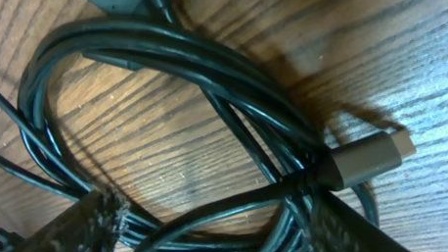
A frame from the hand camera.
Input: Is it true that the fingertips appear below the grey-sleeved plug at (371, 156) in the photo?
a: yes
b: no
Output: a
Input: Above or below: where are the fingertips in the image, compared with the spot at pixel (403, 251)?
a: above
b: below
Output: a
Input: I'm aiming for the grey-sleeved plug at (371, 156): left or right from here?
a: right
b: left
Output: a
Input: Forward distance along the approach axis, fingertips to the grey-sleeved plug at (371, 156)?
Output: 0.006 metres
